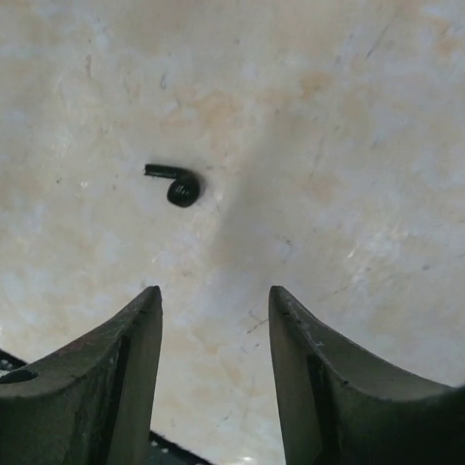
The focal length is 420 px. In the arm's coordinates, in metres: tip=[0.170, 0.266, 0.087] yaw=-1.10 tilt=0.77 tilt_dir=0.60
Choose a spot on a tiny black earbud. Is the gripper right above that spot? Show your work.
Tiny black earbud: pixel (185, 188)
Going straight down, the gripper lands at: (234, 260)
Offset right in the picture ≈ -0.024 m
Offset up in the picture ≈ 0.037 m
Picture right, in the arm's axes = (cos(yaw), sin(yaw)) = (cos(-1.10), sin(-1.10)) = (0.454, -0.891)
Picture up, in the arm's axes = (-sin(yaw), cos(yaw)) = (0.891, 0.454)
Move = offset right · picture right + offset up · picture up = -0.024 · (0.454, -0.891) + 0.037 · (0.891, 0.454) = (0.022, 0.038) m
Target = tip + move = (0.170, 0.266) + (0.022, 0.038) = (0.192, 0.304) m
Length of the move = √(0.022² + 0.038²) = 0.044 m
Lined up (within 0.02 m)? 0.044 ≥ 0.02, so no
